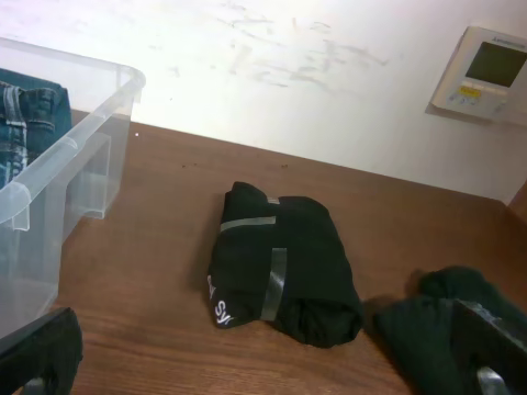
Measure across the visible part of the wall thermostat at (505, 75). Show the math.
Real span ≈ 12.8 cm
Edge pixels: (494, 120), (516, 37)
Apparent span = √((516 - 494)² + (120 - 37)²) = 86 px
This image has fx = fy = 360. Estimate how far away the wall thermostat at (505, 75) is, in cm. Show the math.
Depth = focal length · real span / apparent span = 360 · 12.8 / 86 = 53.6 cm
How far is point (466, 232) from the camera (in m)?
0.54
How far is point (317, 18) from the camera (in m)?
0.52
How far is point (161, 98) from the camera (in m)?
0.58
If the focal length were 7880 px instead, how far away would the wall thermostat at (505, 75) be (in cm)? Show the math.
Depth = focal length · real span / apparent span = 7880 · 12.8 / 86 = 1172.8 cm
